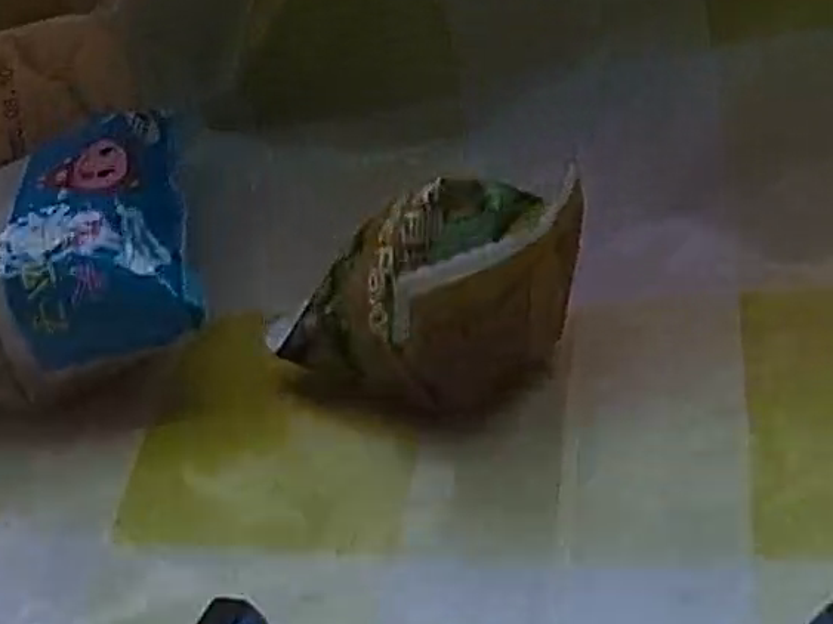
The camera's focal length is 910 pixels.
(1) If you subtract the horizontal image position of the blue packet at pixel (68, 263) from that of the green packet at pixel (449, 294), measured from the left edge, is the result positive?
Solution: yes
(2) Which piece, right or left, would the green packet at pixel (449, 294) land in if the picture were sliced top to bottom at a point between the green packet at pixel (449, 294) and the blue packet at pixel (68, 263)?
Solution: right
